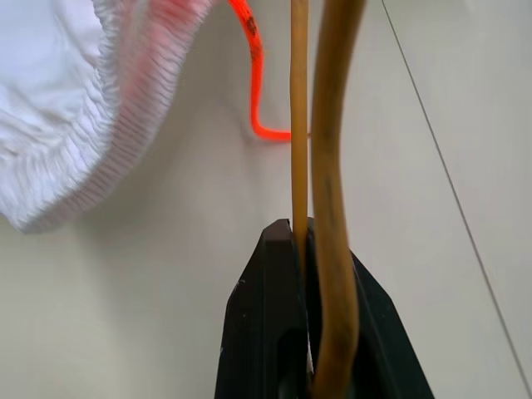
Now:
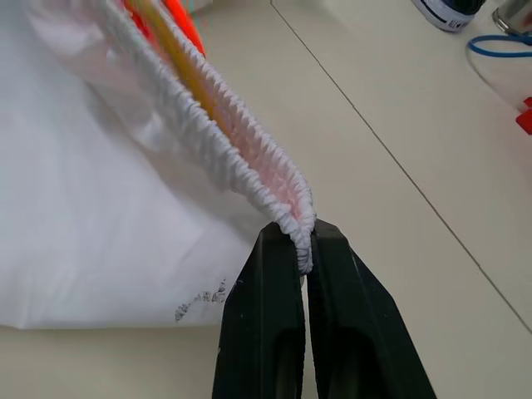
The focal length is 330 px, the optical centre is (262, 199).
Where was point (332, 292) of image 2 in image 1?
on the gripper
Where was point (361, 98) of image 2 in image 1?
[440, 115]
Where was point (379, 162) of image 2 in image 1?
[439, 196]
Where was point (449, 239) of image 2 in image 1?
[486, 299]
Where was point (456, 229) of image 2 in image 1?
[497, 289]
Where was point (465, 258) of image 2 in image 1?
[497, 323]
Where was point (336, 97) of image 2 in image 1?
[414, 108]
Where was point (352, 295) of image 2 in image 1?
on the gripper
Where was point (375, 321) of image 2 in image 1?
on the gripper
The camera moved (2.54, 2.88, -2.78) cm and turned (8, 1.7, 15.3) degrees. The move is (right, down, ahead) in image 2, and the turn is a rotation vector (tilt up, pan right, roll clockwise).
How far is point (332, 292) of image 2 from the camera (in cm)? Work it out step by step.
In image 1: it moves with the camera, so can't triangulate
Estimated depth ≈ 6.4 cm
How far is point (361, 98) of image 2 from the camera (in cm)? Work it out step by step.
In image 1: (440, 115)
Lens distortion: small
With the camera's turn undone = (440, 115) rotated by (-8, -1.7, -15.3) degrees = (401, 123)
Disparity in x = 401 - 361 = 40 px
Pixels from centre = 401 - 262 = 139 px
Depth = (focal length * move right - pixels from centre * move ahead) / disparity = (330 * 2.54 - 139 * (-2.78)) / 40 = (838.2 - (-386.42)) / 40 = 1224.62 / 40 = 30.6 cm
